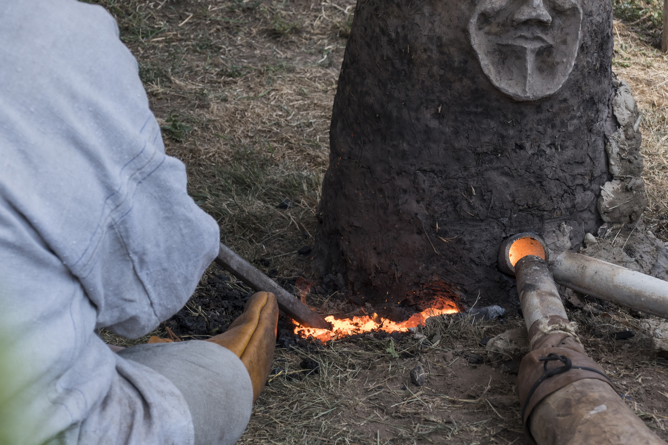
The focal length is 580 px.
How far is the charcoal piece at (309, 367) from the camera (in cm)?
244.9
